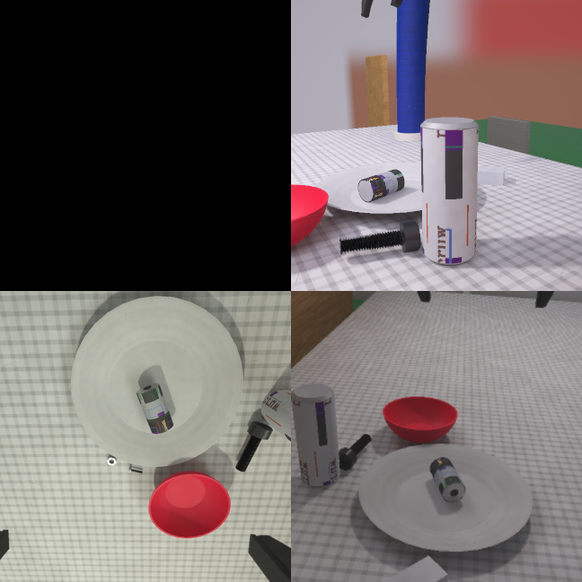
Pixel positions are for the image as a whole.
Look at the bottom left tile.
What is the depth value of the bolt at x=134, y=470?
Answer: Roughly 39 cm from the viewpoint.
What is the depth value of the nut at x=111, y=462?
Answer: Roughly 39 cm from the viewpoint.
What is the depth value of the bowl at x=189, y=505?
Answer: Roughly 42 cm from the viewpoint.
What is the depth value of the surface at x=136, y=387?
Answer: Roughly 34 cm from the viewpoint.
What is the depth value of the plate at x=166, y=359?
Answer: Roughly 32 cm from the viewpoint.
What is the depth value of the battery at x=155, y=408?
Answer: Roughly 32 cm from the viewpoint.
